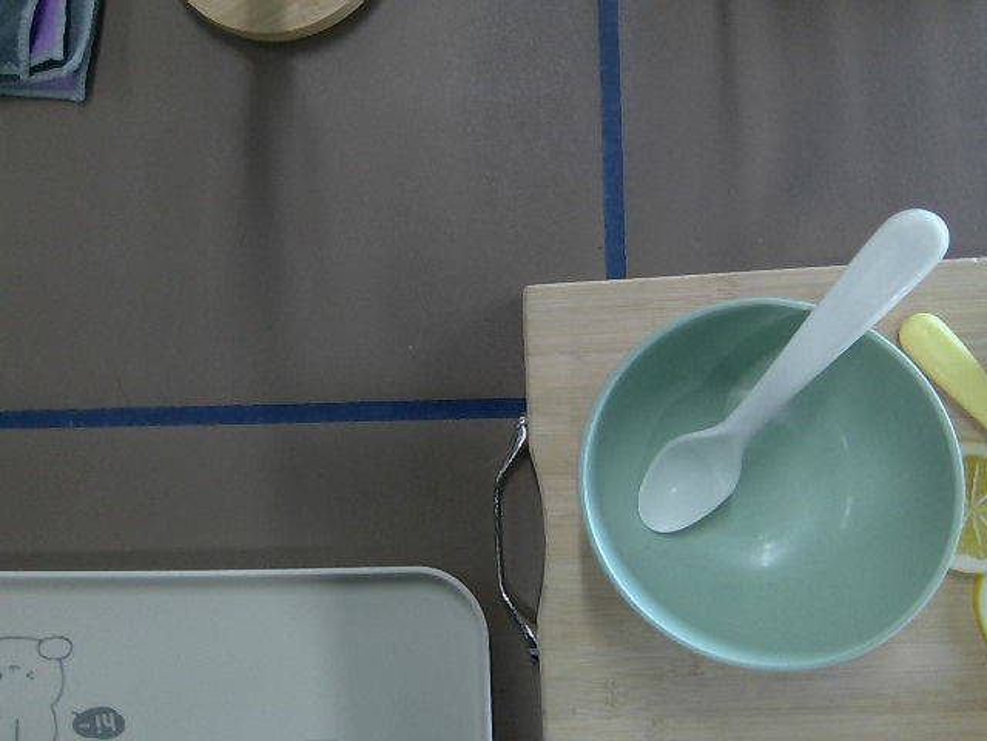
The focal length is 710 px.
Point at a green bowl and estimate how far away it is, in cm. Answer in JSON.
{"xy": [830, 544], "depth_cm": 29.1}
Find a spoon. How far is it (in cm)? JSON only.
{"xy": [694, 471], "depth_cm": 29.9}
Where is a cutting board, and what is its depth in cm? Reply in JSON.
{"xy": [619, 683], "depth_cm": 33.0}
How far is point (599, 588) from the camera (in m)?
0.334
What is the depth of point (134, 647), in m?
0.367
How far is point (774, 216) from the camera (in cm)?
35.4
